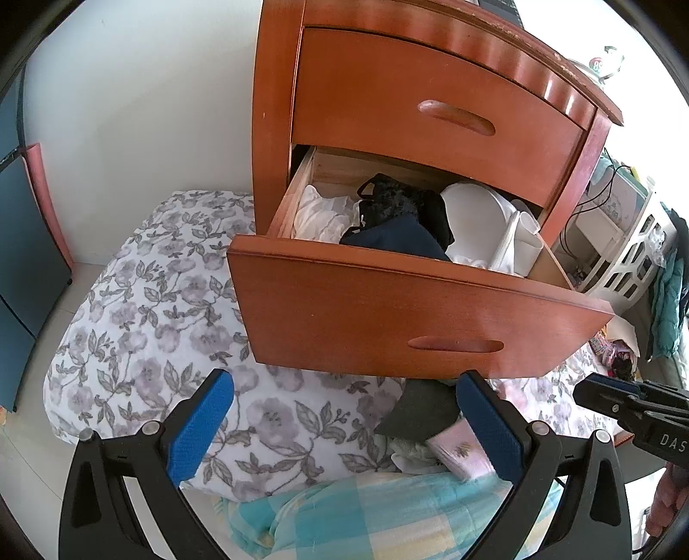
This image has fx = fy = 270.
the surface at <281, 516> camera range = 22.3 cm
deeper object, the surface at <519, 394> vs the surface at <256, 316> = the surface at <519, 394>
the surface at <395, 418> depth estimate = 28.7 cm
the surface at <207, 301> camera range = 43.5 cm
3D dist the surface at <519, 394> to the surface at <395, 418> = 29.1 cm
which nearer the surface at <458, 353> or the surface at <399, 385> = the surface at <458, 353>
